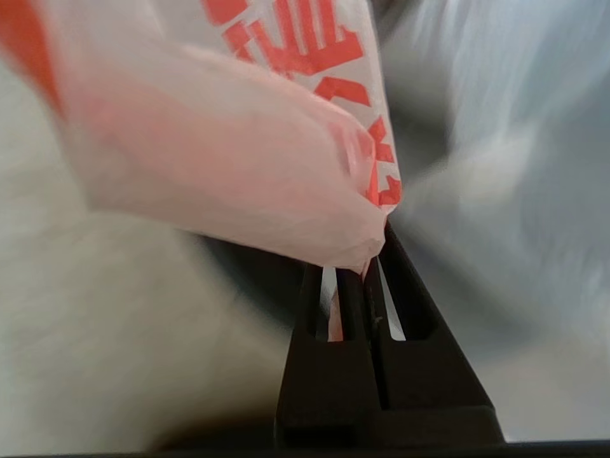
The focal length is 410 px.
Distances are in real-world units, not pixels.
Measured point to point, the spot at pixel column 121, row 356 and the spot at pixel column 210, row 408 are 13.0 centimetres apart.
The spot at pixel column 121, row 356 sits 48.1 centimetres from the camera.
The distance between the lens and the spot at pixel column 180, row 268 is 45.6 centimetres.
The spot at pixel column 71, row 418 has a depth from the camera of 49.6 centimetres.
